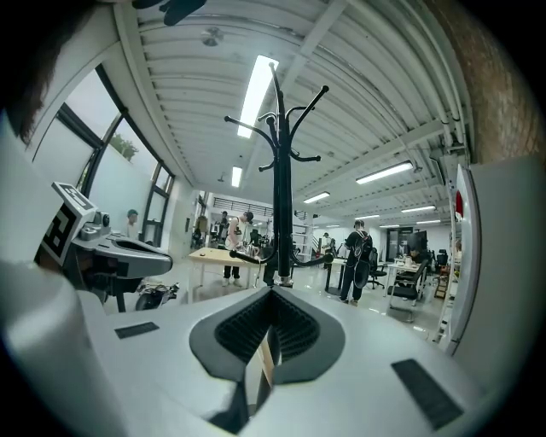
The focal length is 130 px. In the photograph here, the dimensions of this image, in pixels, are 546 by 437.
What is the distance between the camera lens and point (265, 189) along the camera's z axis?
4.320 meters

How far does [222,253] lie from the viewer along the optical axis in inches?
74.22

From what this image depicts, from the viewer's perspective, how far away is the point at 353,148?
2038mm

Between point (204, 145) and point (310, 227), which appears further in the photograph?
point (310, 227)

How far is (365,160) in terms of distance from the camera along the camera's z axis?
208.6 cm

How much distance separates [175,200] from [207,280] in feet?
7.972

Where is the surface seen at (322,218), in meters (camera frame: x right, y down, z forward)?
(1.882, -0.045, 4.741)

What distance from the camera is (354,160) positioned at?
91.72 inches

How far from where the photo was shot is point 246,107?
113.7cm

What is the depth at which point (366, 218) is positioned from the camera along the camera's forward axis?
462.9 centimetres

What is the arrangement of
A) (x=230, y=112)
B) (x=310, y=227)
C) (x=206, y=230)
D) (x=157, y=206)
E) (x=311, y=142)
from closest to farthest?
1. (x=230, y=112)
2. (x=311, y=142)
3. (x=157, y=206)
4. (x=206, y=230)
5. (x=310, y=227)

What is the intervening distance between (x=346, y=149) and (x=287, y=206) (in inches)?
103.10

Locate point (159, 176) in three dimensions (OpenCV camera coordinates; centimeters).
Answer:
(-280.6, -108.2, 245.3)

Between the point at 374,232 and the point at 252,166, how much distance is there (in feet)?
16.898

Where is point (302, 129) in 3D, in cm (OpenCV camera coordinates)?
(47.7, -152.1, 185.9)

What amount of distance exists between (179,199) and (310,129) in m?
3.771

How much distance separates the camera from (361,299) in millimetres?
2135

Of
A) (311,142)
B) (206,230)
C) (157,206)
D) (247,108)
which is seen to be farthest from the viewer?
(206,230)

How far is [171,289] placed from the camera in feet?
4.996

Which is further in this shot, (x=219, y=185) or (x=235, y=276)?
(x=219, y=185)

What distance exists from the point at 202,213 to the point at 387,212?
6940mm

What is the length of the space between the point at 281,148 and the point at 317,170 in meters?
2.985

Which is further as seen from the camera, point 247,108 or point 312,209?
point 312,209
